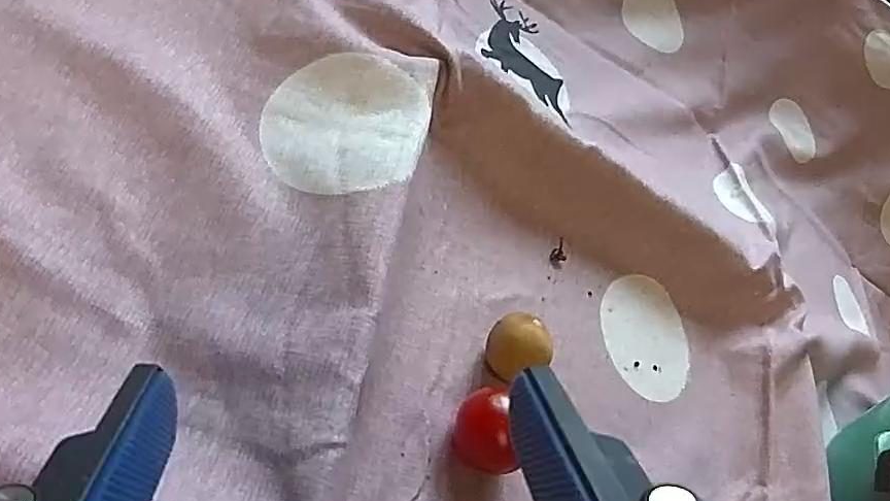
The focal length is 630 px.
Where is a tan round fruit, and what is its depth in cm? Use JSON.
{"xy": [518, 344], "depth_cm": 22.3}
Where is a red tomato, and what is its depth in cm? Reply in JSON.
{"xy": [484, 446], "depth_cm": 19.6}
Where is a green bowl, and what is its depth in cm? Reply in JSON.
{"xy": [851, 446], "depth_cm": 26.1}
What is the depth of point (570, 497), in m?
0.083
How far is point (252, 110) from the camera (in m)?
0.242
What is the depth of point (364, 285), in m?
0.192
